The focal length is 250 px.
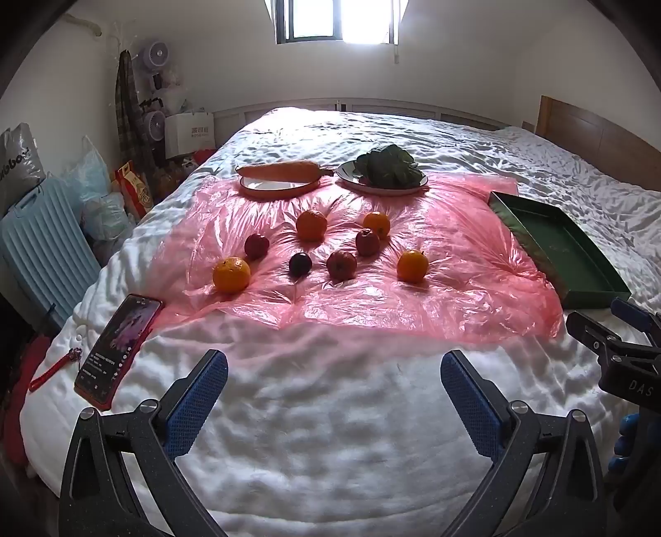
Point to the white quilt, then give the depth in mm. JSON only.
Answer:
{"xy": [330, 434], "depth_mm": 153}

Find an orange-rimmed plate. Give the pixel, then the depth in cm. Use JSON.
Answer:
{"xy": [277, 191], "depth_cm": 43.9}

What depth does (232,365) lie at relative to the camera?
197 millimetres

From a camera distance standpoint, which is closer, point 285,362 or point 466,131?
point 285,362

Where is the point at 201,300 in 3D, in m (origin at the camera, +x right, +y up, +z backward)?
(-0.148, -0.025, -0.261)

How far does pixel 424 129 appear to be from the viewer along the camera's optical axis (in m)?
1.008

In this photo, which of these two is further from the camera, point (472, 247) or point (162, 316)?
point (472, 247)

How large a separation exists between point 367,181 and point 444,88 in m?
1.932

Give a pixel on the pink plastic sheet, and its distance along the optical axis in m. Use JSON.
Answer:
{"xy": [413, 306], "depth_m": 0.232}

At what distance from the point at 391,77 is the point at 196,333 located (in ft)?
7.134

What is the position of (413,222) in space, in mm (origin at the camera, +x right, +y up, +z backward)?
(122, 84, -358)

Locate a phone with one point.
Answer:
(117, 347)

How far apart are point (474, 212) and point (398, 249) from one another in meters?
0.182

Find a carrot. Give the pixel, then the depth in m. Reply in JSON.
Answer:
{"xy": [277, 170], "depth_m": 0.476}

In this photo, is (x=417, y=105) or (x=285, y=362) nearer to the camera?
(x=285, y=362)

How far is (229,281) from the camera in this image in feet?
0.866

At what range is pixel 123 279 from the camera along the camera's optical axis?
0.286m

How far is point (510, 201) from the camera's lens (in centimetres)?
43.4

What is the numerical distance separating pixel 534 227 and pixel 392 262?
14.07 inches

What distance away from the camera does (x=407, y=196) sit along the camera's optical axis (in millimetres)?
430

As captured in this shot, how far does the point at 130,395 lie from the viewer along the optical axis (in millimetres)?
164

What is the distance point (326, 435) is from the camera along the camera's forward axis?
0.503 ft
